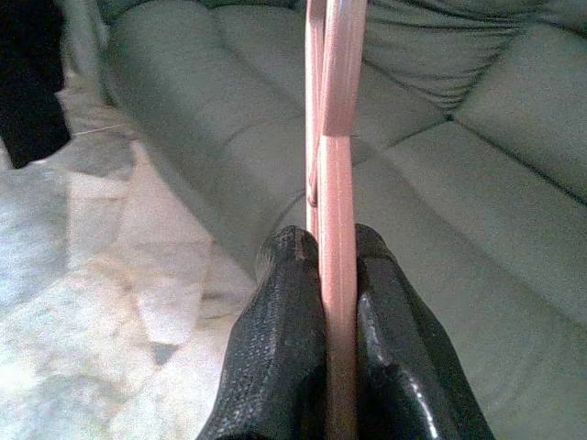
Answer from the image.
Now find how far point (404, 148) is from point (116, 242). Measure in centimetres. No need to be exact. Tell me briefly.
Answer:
A straight line from point (116, 242) to point (404, 148) would be 67cm long.
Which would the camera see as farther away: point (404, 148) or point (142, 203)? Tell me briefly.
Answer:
Of the two, point (404, 148) and point (142, 203), the farther is point (142, 203).
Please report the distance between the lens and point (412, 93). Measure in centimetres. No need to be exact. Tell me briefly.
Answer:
From where the picture was taken, point (412, 93) is about 80cm away.
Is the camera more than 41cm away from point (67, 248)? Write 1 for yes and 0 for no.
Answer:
1
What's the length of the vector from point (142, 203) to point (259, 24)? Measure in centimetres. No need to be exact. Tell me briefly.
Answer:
Measured in 3D, the distance from point (142, 203) to point (259, 24) is 51cm.
